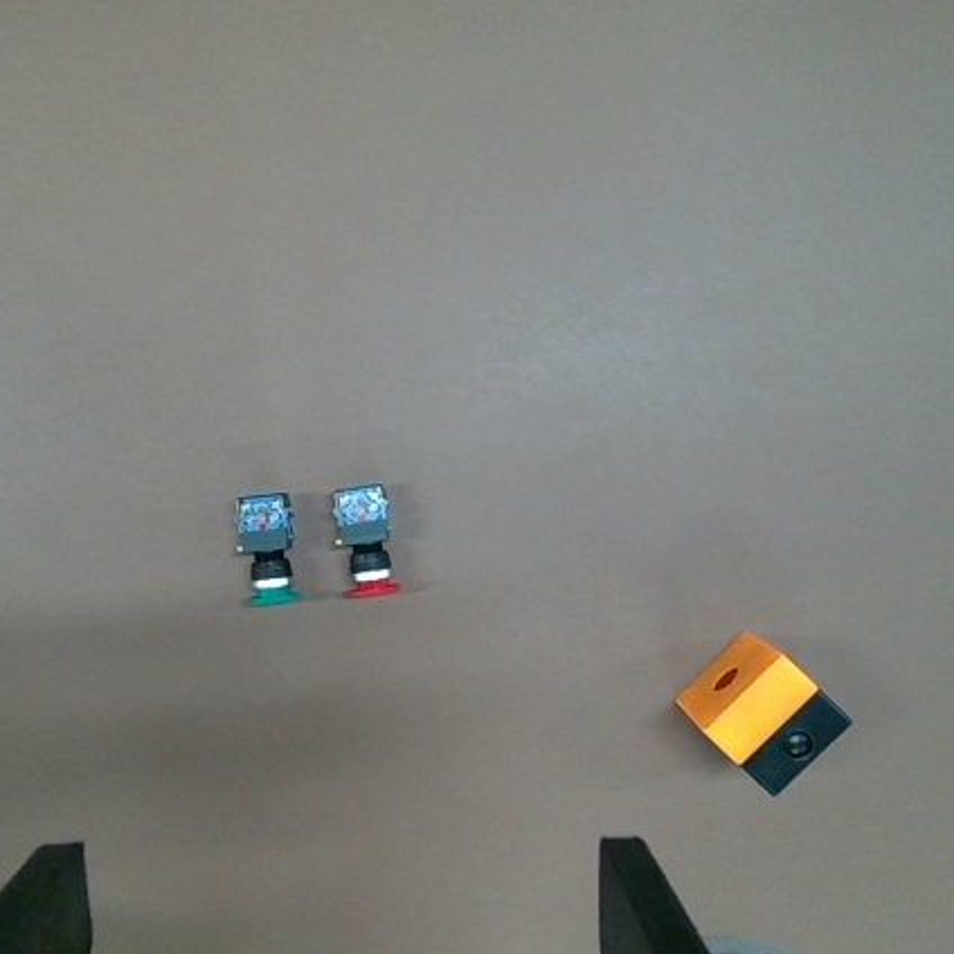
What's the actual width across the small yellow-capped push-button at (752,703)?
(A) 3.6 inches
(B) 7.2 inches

A

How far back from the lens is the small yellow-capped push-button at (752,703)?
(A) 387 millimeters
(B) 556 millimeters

B

